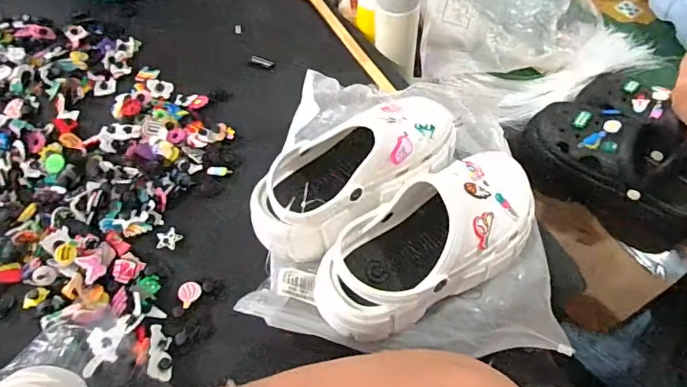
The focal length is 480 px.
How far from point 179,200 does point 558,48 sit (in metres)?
0.715

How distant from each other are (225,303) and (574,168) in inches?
20.25

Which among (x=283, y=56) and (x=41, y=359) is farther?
(x=283, y=56)

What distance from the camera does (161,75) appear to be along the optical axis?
0.694m

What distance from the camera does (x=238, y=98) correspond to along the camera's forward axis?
26.84 inches

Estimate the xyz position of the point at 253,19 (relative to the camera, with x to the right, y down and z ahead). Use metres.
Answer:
(-0.143, -0.277, 0.767)

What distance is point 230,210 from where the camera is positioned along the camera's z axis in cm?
56.4

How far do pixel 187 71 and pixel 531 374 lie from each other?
70.4 cm

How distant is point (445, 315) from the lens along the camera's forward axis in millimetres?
486

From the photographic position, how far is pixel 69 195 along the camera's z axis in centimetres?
55.4

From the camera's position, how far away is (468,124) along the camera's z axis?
627mm

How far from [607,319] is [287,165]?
17.80 inches

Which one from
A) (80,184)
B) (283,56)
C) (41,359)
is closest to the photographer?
(41,359)

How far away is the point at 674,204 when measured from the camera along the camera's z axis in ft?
2.072

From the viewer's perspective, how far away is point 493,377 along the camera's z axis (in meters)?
0.317

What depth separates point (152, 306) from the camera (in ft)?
1.612

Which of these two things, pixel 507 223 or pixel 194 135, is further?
pixel 194 135

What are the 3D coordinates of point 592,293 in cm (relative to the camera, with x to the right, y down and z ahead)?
(32.9, 13.2, 63.9)

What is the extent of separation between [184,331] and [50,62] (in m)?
0.469

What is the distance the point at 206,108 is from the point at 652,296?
641mm

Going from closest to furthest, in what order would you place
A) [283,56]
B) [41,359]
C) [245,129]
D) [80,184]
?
1. [41,359]
2. [80,184]
3. [245,129]
4. [283,56]

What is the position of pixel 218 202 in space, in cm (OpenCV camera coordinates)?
(-14.8, 1.0, 57.2)

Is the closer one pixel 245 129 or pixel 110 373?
pixel 110 373
